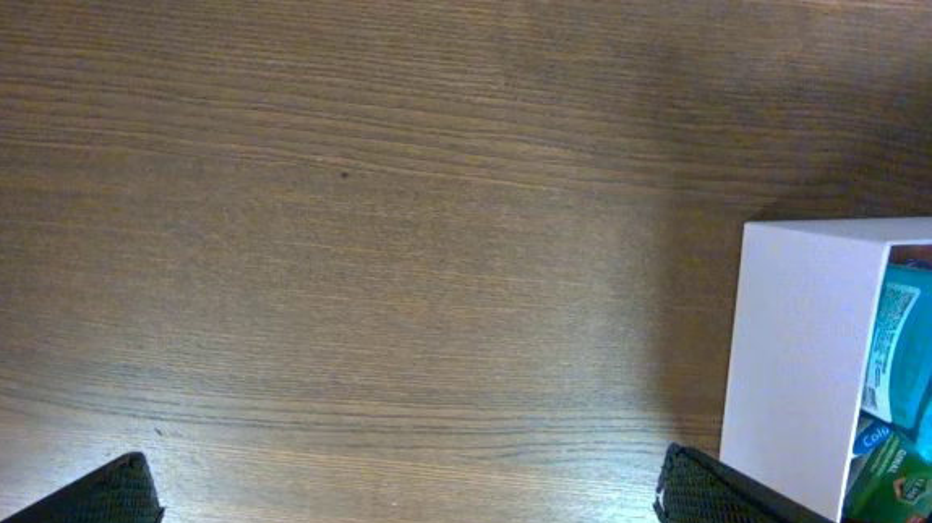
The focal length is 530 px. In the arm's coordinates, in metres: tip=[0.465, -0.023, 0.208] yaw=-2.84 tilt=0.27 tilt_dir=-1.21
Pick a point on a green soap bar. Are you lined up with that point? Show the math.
Green soap bar: pixel (890, 471)
Where the gripper would land: (420, 281)
Gap right in the picture ≈ 0.269 m
Gap up in the picture ≈ -0.101 m
Picture right, in the arm's axes = (cos(yaw), sin(yaw)) = (cos(-2.84), sin(-2.84)) = (-0.955, -0.297)
Picture up, in the arm's axes = (-sin(yaw), cos(yaw)) = (0.297, -0.955)
Move = gap right × picture right + gap up × picture up = 0.269 × (-0.955, -0.297) + (-0.101) × (0.297, -0.955) = (-0.287, 0.017) m
Target = tip + move = (0.465, -0.023) + (-0.287, 0.017) = (0.178, -0.006) m
Length of the move = √((-0.287)² + 0.017²) = 0.288 m
Lined up (within 0.02 m)? 0.288 ≥ 0.02, so no
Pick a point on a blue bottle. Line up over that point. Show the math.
Blue bottle: pixel (897, 391)
Where the gripper would land: (420, 281)
Gap right in the picture ≈ 0.195 m
Gap up in the picture ≈ -0.026 m
Picture right, in the arm's axes = (cos(yaw), sin(yaw)) = (cos(-2.84), sin(-2.84)) = (-0.955, -0.297)
Picture up, in the arm's axes = (-sin(yaw), cos(yaw)) = (0.297, -0.955)
Move = gap right × picture right + gap up × picture up = 0.195 × (-0.955, -0.297) + (-0.026) × (0.297, -0.955) = (-0.194, -0.033) m
Target = tip + move = (0.465, -0.023) + (-0.194, -0.033) = (0.271, -0.056) m
Length of the move = √((-0.194)² + (-0.033)²) = 0.197 m
Lined up before moving (within 0.02 m)? 0.197 ≥ 0.02, so no
